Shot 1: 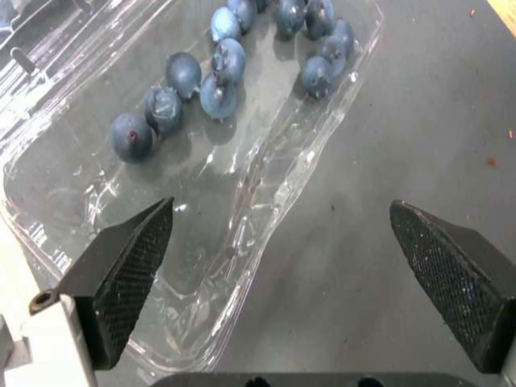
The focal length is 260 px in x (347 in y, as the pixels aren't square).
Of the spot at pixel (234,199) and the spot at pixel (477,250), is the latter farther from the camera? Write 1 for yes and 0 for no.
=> 0
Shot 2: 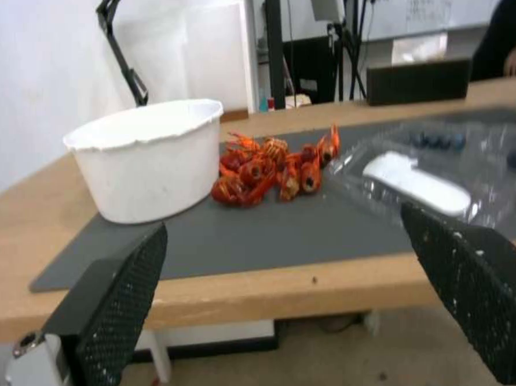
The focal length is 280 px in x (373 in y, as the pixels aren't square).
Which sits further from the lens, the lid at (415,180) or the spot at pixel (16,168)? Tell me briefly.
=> The spot at pixel (16,168) is the more distant one.
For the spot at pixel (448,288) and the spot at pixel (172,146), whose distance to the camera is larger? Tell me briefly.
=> I think the spot at pixel (172,146).
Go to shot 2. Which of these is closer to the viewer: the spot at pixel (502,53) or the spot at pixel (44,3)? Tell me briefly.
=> The spot at pixel (44,3) is the nearer one.
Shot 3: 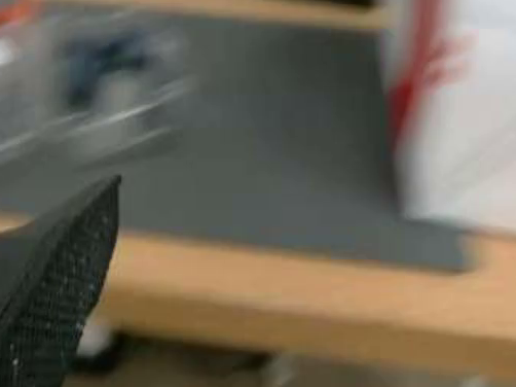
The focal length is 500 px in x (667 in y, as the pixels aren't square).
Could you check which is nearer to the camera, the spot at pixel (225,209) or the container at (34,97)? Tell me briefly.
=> The spot at pixel (225,209), it seems.
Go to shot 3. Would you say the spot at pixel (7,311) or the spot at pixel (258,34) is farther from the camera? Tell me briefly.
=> I'd go with the spot at pixel (258,34).
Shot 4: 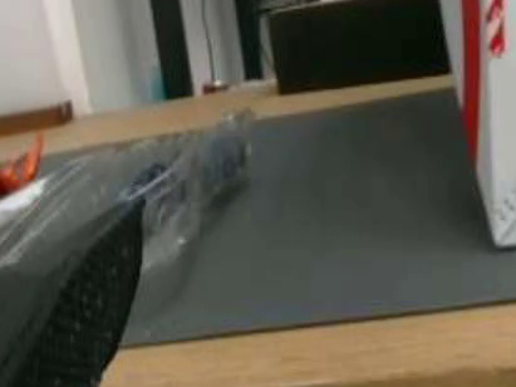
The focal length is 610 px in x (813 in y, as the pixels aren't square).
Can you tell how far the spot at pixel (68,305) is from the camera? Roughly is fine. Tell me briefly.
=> Approximately 4 inches.
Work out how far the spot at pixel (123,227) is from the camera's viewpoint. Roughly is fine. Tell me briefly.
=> Looks like 5 inches.
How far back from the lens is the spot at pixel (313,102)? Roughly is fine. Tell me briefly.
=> Roughly 27 inches.
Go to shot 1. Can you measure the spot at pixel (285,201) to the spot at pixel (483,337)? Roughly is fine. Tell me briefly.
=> Approximately 4 inches.
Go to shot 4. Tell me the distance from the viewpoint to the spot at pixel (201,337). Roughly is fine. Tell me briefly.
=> About 10 inches.
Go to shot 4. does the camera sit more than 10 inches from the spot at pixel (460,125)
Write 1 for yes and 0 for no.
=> 1
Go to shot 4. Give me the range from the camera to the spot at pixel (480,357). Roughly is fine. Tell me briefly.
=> It's roughly 8 inches from the lens.
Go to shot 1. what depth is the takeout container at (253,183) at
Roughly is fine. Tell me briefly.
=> Maybe 6 inches.
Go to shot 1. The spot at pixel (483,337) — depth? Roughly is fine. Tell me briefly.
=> Estimated at 3 inches.
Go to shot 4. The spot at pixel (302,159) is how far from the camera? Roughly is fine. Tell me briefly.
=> Around 19 inches.
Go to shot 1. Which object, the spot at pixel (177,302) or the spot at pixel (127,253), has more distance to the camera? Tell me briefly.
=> That would be the spot at pixel (177,302).
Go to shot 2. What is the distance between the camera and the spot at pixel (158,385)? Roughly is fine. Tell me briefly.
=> Roughly 43 inches.
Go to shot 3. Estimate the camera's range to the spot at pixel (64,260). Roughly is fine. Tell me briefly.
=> Roughly 4 inches.
